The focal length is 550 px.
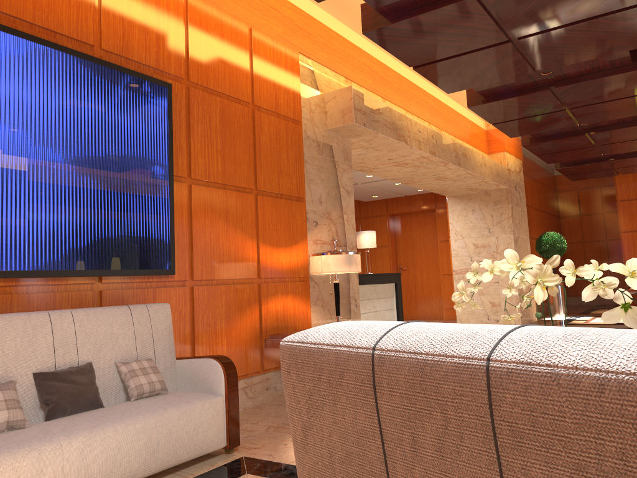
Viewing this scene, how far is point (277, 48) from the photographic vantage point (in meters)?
5.51

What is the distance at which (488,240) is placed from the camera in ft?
36.9

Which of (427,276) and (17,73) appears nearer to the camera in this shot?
(17,73)

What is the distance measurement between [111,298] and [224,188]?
142 centimetres

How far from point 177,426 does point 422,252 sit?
37.1ft

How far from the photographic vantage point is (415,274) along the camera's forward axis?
1389 centimetres

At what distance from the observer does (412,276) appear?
13.9 meters

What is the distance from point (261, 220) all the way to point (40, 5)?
240 cm

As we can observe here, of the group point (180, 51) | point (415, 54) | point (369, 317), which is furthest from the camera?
point (369, 317)

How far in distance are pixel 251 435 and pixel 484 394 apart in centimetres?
363

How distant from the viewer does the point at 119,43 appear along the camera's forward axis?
3911 mm

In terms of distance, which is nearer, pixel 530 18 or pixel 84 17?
pixel 84 17

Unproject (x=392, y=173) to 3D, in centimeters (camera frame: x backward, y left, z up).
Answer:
(-895, -121, 71)

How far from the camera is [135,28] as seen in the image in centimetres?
405

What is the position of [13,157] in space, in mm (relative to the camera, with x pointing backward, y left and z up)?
(-3149, 1743, 338)

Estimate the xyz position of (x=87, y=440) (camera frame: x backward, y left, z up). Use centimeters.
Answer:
(-262, 110, -106)

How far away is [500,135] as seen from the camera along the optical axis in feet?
36.9

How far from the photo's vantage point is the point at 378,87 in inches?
291

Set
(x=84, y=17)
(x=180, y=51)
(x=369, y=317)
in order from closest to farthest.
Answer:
(x=84, y=17)
(x=180, y=51)
(x=369, y=317)

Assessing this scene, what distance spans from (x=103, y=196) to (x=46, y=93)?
0.72m

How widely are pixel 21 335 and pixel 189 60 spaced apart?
252cm

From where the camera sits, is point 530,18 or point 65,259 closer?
point 65,259

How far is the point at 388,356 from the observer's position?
0.57 metres
